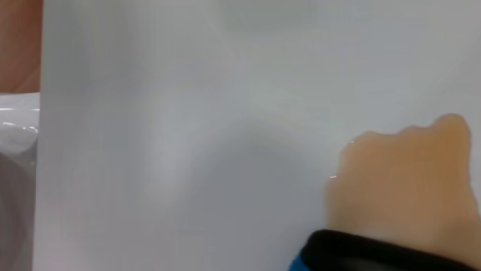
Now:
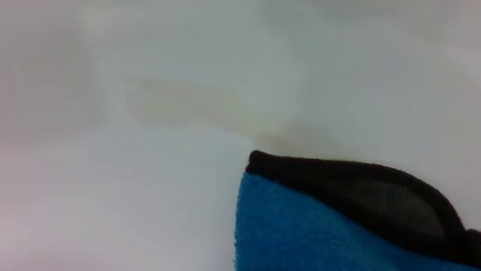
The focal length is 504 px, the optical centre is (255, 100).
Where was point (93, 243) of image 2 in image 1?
[306, 113]
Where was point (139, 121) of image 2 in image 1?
[349, 6]
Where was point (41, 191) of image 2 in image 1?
[261, 62]
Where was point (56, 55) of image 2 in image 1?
out of view
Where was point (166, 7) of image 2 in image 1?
out of view
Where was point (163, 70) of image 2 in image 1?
out of view
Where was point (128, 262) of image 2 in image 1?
[336, 132]
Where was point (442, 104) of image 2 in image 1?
out of view
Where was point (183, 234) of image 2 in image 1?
[387, 115]
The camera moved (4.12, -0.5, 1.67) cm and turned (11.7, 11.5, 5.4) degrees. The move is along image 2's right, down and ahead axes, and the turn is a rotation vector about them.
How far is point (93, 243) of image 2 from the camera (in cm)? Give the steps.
Match in image 1: (306, 113)
Lens distortion: small
Corrected for the turn = (306, 113) rotated by (-11.7, -11.5, -5.4) degrees = (210, 218)
Disparity in x = 210 − 93 = 117 px
Pixels from centre = 210 − 255 = -45 px
Depth = (focal length × move right − pixels from centre × move ahead) / disparity = (504 × 4.12 − (-45) × 1.67) / 117 = (2076.48 − (-75.15)) / 117 = 2151.63 / 117 = 18.4 cm
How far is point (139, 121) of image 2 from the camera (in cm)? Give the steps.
Match in image 1: (349, 6)
Lens distortion: small
Corrected for the turn = (349, 6) rotated by (-11.7, -11.5, -5.4) degrees = (242, 107)
Disparity in x = 242 − 139 = 103 px
Pixels from centre = 242 − 255 = -13 px
Depth = (focal length × move right − pixels from centre × move ahead) / disparity = (504 × 4.12 − (-13) × 1.67) / 103 = (2076.48 − (-21.71)) / 103 = 2098.19 / 103 = 20.4 cm
